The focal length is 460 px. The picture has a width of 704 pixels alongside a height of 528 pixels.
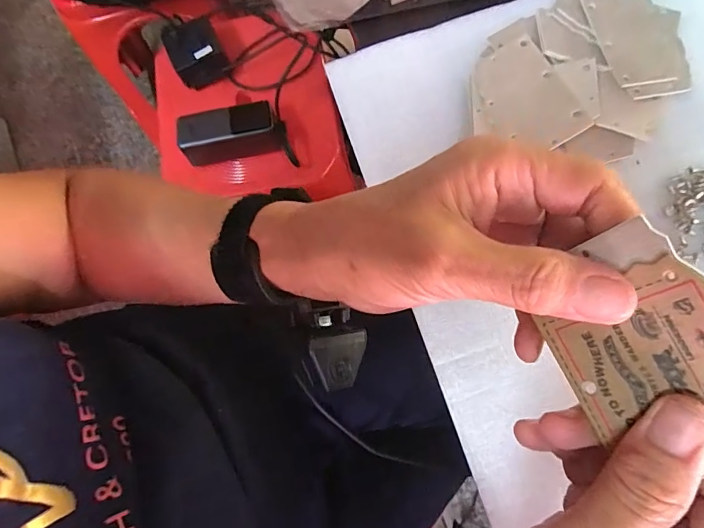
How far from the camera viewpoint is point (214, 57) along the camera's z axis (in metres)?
0.68

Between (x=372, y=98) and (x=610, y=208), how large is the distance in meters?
0.24

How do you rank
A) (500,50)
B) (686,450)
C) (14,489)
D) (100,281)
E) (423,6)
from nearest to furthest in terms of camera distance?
(686,450)
(14,489)
(100,281)
(500,50)
(423,6)

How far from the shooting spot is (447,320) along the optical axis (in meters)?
0.30

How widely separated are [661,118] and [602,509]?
0.28 m

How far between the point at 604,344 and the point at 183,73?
71.0cm

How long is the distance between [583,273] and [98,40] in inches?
43.50

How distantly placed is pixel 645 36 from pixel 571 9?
2.20 inches

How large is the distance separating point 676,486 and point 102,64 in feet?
4.01

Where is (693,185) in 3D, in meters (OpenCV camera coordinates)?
(0.228, -0.053, 0.292)

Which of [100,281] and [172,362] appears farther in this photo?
[172,362]

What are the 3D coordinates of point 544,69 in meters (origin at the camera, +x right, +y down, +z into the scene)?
(0.137, -0.137, 0.314)

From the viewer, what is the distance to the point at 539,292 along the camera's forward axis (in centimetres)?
14.6

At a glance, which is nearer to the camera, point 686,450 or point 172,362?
point 686,450

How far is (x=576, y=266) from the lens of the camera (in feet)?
0.48

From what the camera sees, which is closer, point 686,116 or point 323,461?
point 686,116

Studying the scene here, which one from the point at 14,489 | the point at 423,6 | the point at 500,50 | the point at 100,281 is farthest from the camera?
the point at 423,6

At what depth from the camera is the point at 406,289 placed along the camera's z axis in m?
0.16

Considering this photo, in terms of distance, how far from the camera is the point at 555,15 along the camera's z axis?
32.7cm

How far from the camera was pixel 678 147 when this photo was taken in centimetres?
29.9

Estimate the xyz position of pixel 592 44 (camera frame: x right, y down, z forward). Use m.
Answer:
(0.174, -0.158, 0.318)

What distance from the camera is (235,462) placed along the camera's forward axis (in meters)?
0.35

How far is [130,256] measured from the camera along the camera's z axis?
269mm
